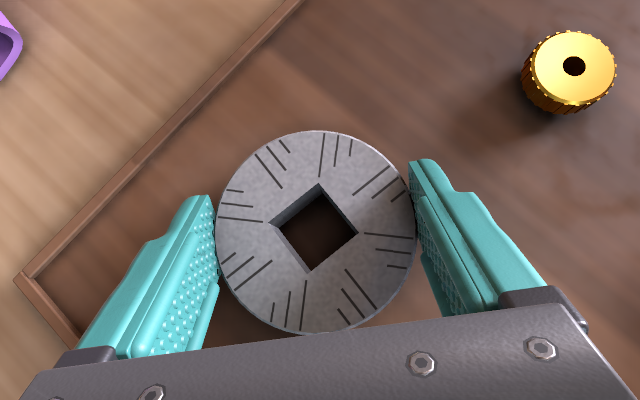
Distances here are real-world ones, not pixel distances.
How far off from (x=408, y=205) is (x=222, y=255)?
7.3 cm

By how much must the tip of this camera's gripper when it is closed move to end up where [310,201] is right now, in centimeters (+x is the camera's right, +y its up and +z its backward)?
(-0.1, 0.3, -1.0)

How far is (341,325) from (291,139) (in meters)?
0.073

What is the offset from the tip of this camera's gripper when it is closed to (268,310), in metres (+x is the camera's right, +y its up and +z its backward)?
(-0.016, -0.037, 0.015)

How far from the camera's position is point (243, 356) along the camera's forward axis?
2.55 inches

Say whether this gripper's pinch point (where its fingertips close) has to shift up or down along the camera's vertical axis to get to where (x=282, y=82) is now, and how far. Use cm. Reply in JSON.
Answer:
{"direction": "up", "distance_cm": 5.9}

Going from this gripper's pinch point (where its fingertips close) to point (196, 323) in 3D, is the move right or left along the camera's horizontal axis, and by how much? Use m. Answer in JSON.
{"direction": "left", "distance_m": 0.036}

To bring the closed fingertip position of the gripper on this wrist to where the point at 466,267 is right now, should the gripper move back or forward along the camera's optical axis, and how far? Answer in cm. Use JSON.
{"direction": "back", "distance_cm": 6.5}

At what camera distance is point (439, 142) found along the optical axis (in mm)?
167

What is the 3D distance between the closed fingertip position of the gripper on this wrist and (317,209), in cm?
1.4

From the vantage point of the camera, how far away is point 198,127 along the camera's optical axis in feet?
0.588

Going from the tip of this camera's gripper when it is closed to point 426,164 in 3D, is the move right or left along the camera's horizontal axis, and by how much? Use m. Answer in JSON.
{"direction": "right", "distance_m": 0.042}

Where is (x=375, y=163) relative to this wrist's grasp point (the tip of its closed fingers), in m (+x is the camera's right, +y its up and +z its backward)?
(0.024, 0.017, 0.008)

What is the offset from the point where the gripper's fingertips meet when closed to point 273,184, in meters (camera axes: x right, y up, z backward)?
(-0.015, 0.009, 0.006)

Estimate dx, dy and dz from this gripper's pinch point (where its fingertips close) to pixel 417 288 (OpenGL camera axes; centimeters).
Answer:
(4.4, -3.3, -0.3)

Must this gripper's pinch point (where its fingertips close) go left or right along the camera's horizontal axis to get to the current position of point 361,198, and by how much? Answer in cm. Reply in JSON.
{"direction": "right", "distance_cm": 1.9}

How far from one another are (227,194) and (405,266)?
0.240 ft

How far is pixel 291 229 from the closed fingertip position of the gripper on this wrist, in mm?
19

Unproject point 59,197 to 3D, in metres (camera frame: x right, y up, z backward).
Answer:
(-0.130, 0.001, -0.188)

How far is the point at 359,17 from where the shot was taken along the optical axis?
182 mm
